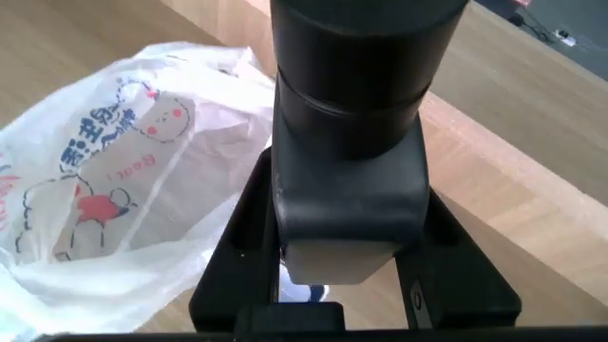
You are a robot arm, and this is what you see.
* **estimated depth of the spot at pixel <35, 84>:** 17 inches
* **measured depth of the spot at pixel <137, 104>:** 15 inches
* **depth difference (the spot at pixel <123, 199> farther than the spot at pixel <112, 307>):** 4 inches
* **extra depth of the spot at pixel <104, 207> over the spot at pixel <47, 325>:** 6 inches
